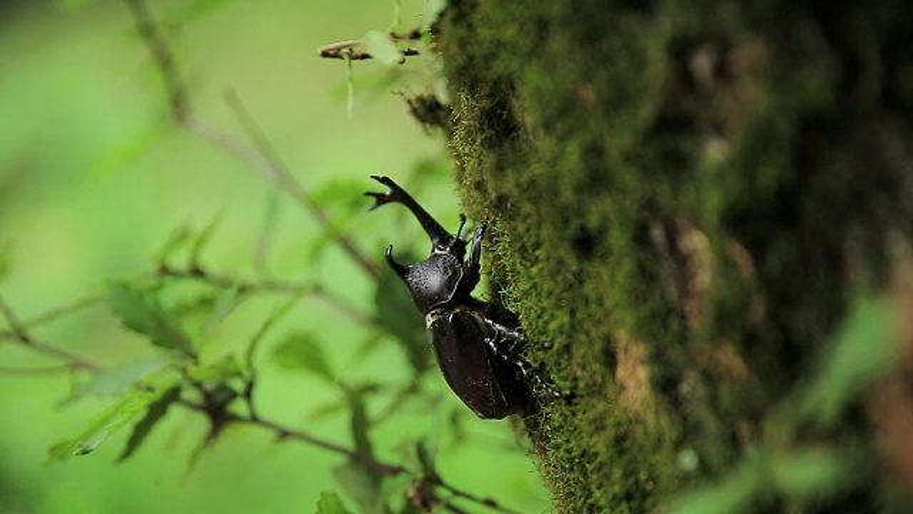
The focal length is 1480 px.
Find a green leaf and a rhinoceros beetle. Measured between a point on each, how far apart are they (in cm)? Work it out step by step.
Green leaf: at (106, 423), depth ≈ 36.8 cm
Rhinoceros beetle: at (462, 319), depth ≈ 38.8 cm
Gap across the image ≈ 9.2 cm
Depth gap = 38.8 − 36.8 = 2.0 cm
Straight-line distance = √(gap across the image² + depth gap²) = √(9.2² + 2.0²) = 9.4 cm
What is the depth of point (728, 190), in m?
0.268
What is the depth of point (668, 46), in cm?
26.8
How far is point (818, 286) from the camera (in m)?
0.267
